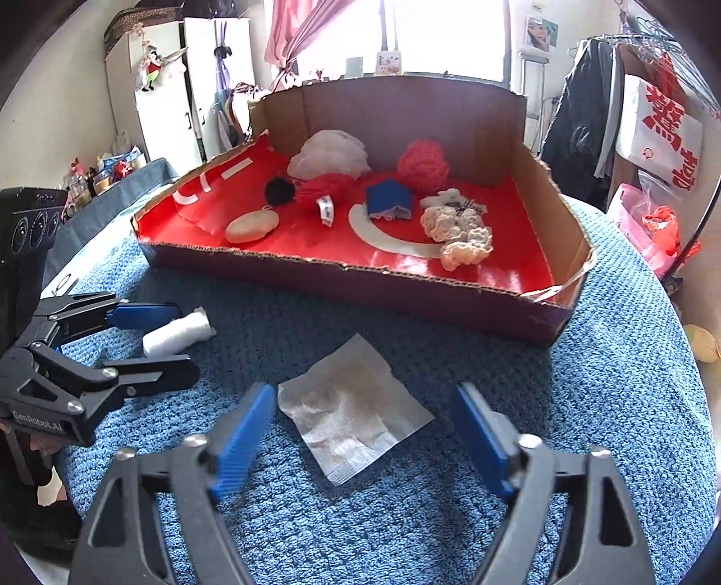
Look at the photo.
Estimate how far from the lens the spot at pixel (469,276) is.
18.2 centimeters
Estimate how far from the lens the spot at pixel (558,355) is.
13.5 centimeters
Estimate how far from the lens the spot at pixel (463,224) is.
19.1 centimeters
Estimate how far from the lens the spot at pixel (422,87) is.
23.9 centimeters
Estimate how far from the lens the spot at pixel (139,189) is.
92.2 centimeters
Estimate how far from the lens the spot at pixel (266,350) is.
15.3 centimeters
